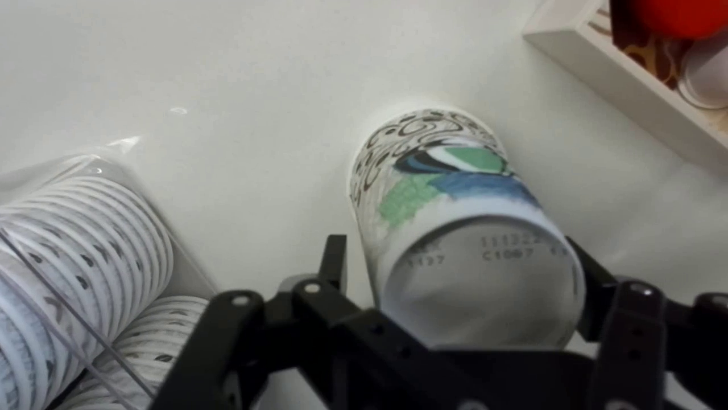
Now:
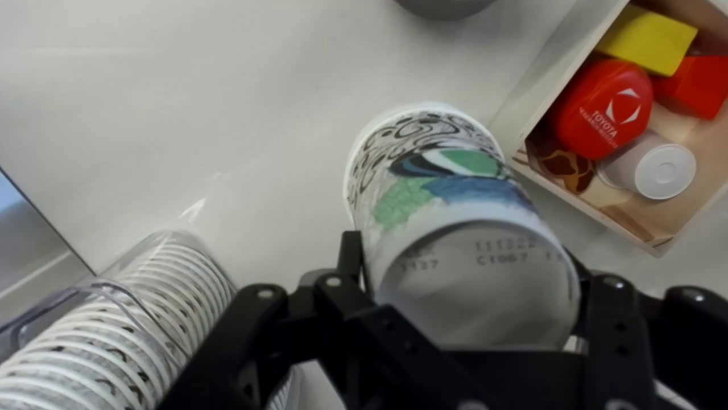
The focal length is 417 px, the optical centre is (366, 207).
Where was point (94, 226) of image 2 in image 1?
out of view
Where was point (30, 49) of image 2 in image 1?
out of view
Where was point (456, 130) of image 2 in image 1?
moved
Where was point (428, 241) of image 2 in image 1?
moved
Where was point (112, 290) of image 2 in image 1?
out of view
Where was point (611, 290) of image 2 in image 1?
on the gripper
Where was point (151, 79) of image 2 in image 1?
out of view
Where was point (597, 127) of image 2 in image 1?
out of view
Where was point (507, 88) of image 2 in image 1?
out of view
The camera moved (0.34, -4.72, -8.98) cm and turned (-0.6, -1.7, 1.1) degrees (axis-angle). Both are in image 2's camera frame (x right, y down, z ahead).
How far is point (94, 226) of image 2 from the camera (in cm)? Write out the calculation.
Match in image 1: out of view, so can't triangulate
Depth by eye ≈ 34.3 cm
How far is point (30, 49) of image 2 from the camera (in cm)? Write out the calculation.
Match in image 1: out of view, so can't triangulate
Depth by eye ≈ 29.5 cm
